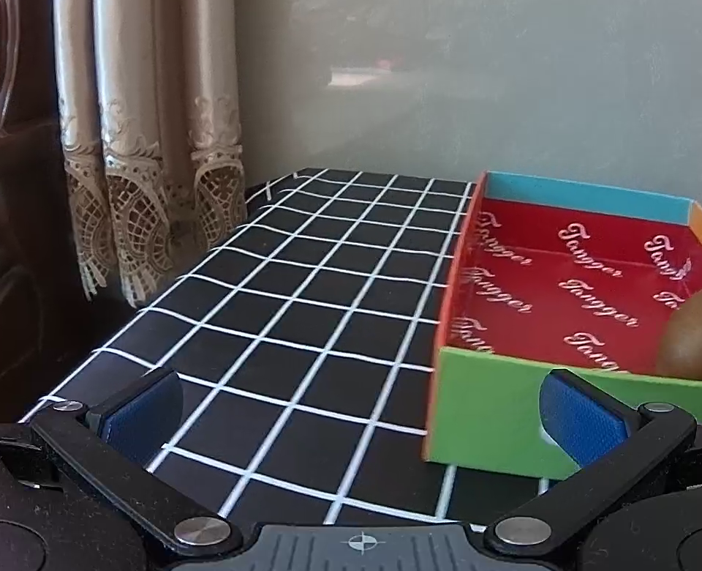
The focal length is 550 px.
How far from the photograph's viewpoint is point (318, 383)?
266 millimetres

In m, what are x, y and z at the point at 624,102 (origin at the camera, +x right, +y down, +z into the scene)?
(0.295, -0.192, 0.514)

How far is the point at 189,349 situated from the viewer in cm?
28.7

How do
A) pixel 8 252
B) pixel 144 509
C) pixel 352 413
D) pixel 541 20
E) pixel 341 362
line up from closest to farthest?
1. pixel 144 509
2. pixel 352 413
3. pixel 341 362
4. pixel 541 20
5. pixel 8 252

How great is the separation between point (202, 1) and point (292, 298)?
1.236 ft

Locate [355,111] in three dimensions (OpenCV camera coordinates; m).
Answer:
(0.005, -0.200, 0.610)

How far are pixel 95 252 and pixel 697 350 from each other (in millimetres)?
582

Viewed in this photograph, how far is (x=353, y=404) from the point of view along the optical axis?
9.91 inches

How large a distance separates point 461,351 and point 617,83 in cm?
47.0

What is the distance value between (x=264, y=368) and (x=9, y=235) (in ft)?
1.62

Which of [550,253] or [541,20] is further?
[541,20]

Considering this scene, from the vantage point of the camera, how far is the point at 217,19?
20.82 inches

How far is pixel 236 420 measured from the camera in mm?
240

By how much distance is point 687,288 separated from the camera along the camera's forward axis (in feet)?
1.12

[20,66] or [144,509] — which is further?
[20,66]

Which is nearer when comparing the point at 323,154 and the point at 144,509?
the point at 144,509

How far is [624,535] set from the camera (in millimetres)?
58

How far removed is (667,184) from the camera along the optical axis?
53.3cm

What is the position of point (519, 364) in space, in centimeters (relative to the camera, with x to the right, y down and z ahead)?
(5.7, 2.7, 17.9)

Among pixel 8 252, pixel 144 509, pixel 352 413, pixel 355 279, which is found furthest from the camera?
pixel 8 252

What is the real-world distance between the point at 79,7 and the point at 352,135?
34.5 centimetres

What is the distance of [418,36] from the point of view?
0.55 m

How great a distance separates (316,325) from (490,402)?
143 mm
